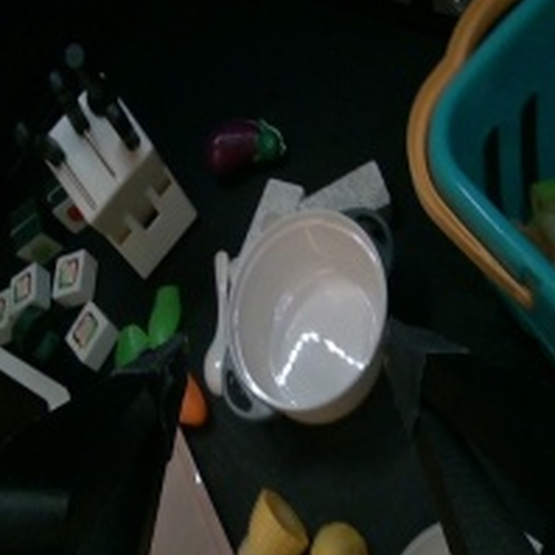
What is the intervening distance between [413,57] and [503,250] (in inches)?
10.62

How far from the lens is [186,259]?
0.443m

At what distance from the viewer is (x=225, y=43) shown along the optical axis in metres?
0.550

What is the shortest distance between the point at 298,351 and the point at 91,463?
28.7 cm

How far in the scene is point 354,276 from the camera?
34.6cm

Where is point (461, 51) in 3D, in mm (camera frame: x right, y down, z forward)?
(110, -101, 269)

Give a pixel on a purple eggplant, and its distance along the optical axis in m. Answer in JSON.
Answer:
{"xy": [245, 141], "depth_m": 0.432}

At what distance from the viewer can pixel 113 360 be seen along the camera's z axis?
0.427 m

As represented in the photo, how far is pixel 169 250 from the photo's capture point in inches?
17.90

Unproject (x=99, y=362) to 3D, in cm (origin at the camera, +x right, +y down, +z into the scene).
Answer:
(-17.5, 6.3, 42.5)

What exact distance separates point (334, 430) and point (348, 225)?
0.116 m

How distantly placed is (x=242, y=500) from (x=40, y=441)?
27.8 cm

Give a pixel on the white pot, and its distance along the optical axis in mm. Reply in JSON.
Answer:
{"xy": [312, 318], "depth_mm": 365}

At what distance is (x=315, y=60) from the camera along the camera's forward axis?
18.86 inches

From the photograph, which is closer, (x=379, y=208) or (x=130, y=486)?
(x=130, y=486)

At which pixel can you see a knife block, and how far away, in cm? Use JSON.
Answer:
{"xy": [124, 186], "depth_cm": 35.8}

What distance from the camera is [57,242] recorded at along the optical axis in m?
0.493

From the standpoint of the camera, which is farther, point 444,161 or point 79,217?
point 79,217

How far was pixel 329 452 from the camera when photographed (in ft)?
1.079

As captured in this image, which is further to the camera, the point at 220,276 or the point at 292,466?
the point at 220,276
